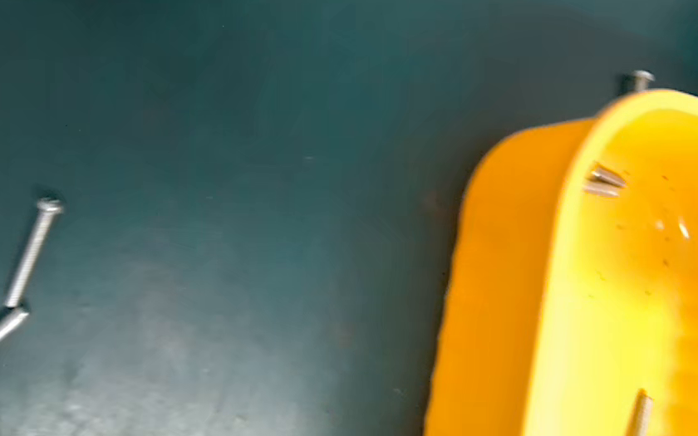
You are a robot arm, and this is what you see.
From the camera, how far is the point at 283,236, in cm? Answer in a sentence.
The distance from the camera to the point at 283,236 is 20.5 centimetres.
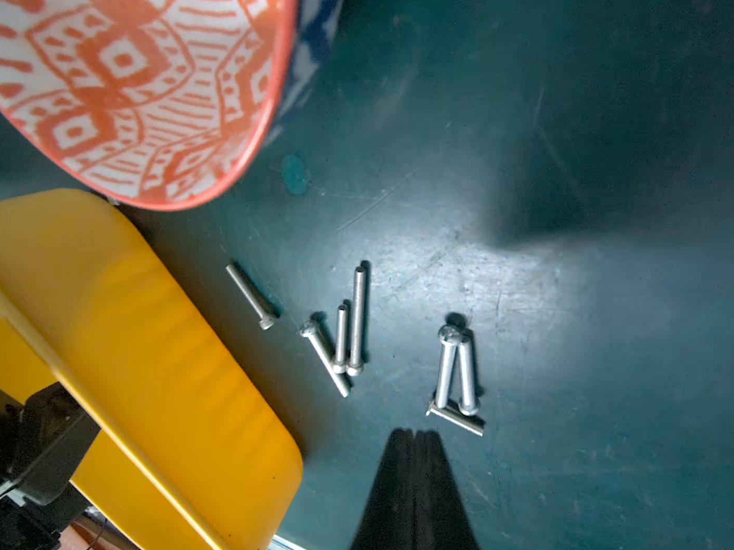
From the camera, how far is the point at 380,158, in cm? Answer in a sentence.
The distance from the camera to the point at 380,158 is 12.1 centimetres.
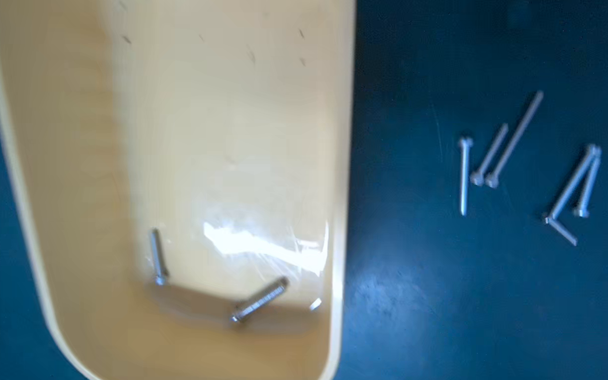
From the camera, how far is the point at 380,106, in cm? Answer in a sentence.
The distance from the camera to the point at 380,106 is 20.6 centimetres.
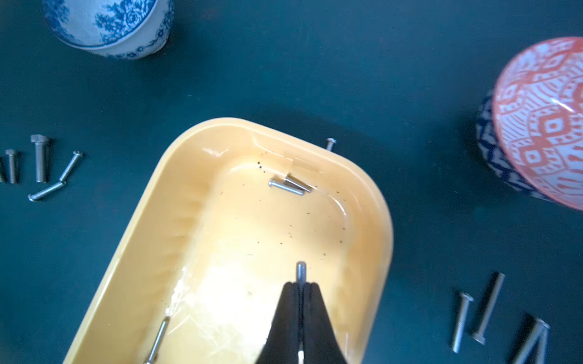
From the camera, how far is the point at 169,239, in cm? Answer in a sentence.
The distance from the camera to the point at 169,239 is 17.8 centimetres.
